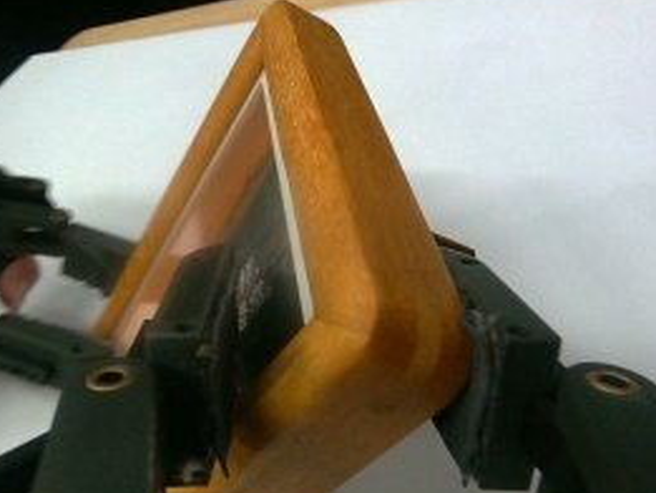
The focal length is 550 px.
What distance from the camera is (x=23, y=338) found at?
0.167 meters

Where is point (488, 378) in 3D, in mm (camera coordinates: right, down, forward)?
(21, 18, 74)

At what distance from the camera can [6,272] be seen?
0.227 metres

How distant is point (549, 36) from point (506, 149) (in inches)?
3.17

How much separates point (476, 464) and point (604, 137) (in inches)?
7.50

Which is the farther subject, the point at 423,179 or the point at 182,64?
the point at 182,64

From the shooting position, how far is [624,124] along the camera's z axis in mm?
230

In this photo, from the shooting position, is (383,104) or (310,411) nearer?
(310,411)

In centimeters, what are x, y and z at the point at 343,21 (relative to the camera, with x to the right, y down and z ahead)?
(0.9, -15.4, 38.2)

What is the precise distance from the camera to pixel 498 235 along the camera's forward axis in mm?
217

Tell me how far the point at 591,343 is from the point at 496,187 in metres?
0.078

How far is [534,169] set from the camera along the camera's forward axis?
0.231 meters

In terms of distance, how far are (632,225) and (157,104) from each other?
1.084 ft

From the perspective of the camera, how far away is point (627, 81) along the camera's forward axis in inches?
9.64

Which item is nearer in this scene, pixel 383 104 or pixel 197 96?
pixel 383 104

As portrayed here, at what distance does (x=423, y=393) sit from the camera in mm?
77

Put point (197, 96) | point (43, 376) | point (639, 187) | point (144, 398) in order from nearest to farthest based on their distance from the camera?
point (144, 398) < point (43, 376) < point (639, 187) < point (197, 96)

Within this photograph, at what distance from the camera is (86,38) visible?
62.9cm

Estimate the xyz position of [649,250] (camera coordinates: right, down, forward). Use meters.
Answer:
(0.105, 0.001, 0.191)

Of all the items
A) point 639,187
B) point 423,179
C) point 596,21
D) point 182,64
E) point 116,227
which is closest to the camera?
point 639,187

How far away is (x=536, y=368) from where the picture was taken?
73 millimetres

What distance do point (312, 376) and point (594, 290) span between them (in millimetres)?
147

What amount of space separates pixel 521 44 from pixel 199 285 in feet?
0.848
